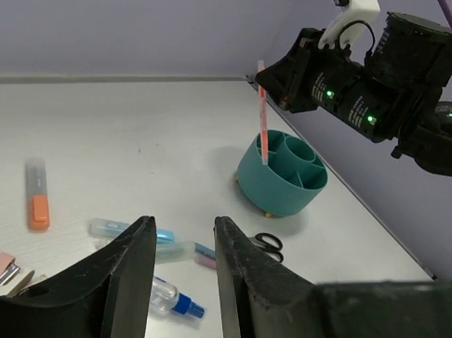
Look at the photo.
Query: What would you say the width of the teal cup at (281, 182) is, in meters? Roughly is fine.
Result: 0.14m or so.
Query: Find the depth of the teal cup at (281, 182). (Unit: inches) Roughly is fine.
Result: Roughly 23in from the viewpoint.
